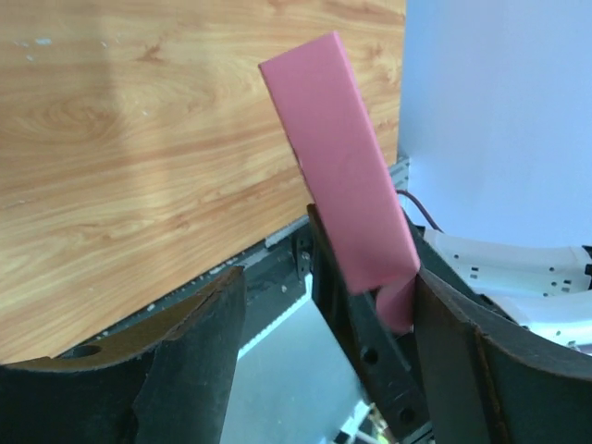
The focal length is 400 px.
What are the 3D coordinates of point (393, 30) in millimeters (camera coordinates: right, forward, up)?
(161, 644, 313)

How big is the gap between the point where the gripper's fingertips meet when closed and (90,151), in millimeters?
227

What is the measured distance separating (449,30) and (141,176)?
0.606 metres

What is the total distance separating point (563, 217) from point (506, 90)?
0.249 m

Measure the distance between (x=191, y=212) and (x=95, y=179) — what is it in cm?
9.5

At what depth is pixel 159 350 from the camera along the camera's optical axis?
0.075 metres

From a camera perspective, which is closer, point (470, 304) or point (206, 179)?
point (470, 304)

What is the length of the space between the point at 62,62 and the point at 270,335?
0.383 m

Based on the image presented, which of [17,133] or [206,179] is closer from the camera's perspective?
[17,133]

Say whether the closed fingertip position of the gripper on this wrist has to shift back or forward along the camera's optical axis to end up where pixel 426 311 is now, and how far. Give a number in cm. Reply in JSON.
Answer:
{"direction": "back", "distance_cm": 2.7}

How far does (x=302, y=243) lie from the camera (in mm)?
539

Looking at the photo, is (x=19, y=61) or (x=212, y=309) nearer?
(x=212, y=309)

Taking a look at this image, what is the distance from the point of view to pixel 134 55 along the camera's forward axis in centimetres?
30.6

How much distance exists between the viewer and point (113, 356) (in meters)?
0.068

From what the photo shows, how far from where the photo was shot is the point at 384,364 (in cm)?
19.5

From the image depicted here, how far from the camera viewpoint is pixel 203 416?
0.101m

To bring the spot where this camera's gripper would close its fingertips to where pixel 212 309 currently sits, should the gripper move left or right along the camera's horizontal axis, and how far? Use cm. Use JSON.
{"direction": "left", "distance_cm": 3.3}

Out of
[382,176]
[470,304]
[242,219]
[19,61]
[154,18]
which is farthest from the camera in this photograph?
[242,219]

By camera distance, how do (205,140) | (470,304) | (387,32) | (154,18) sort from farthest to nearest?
1. (387,32)
2. (205,140)
3. (154,18)
4. (470,304)

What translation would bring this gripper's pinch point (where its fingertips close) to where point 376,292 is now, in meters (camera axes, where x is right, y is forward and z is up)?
(0.018, 0.002, -0.008)

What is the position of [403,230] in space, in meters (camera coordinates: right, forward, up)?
(0.036, 0.132, -0.003)

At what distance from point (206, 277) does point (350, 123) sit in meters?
0.322

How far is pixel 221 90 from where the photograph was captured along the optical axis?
0.381 meters

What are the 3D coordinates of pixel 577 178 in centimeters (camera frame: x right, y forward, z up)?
(48.1, 63.8, 7.4)

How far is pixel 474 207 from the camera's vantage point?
2.516 ft

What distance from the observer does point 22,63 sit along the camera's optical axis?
25.3cm

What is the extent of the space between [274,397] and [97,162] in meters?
0.417
